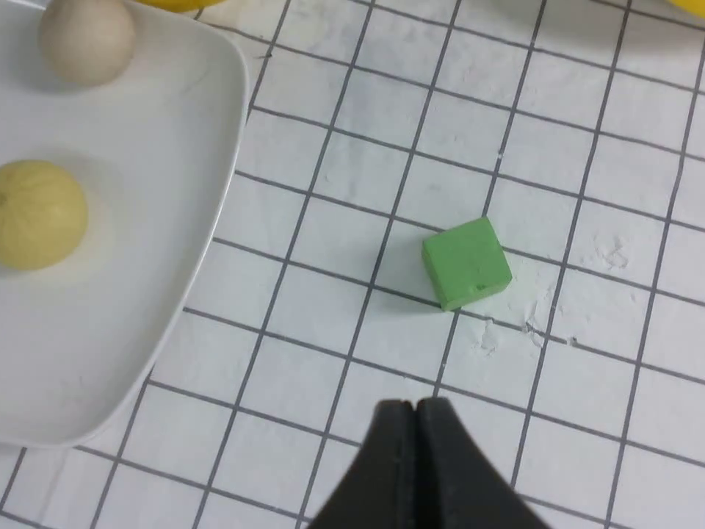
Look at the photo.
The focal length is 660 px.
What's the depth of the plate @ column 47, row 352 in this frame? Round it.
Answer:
35 centimetres
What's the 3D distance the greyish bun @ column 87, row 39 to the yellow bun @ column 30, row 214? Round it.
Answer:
9 centimetres
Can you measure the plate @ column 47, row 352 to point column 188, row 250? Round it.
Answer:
9 centimetres
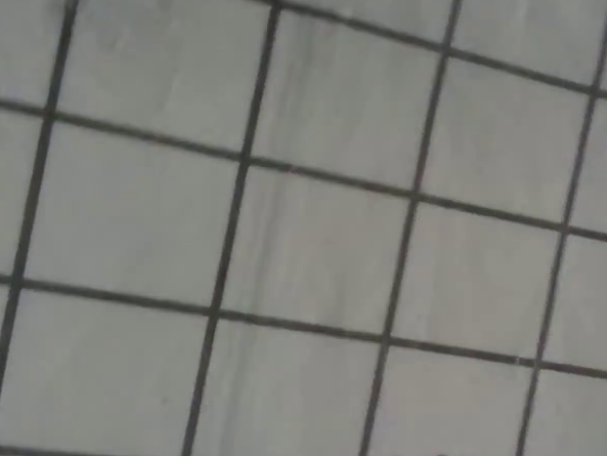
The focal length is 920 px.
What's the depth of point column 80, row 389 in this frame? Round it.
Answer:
24 centimetres
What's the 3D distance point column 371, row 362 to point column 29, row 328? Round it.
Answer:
9 centimetres
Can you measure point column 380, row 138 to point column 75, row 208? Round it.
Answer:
8 centimetres
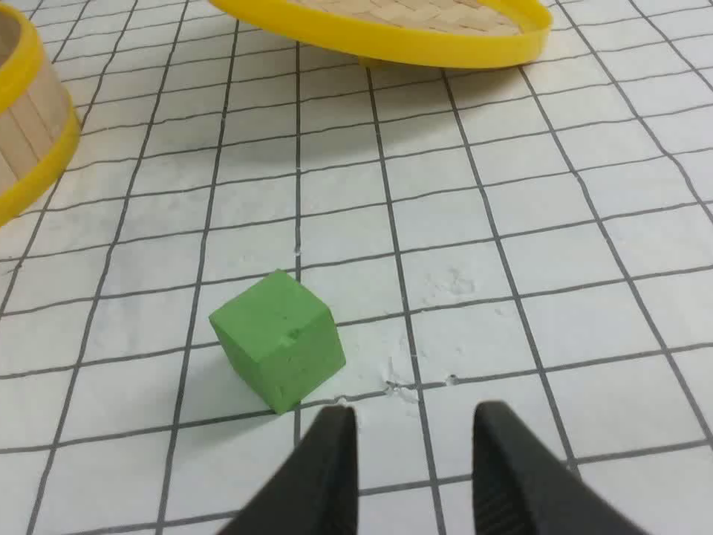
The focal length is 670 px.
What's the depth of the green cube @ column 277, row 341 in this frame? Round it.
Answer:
24 centimetres
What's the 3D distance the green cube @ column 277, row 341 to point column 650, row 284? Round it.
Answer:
16 centimetres
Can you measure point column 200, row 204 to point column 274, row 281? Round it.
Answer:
13 centimetres
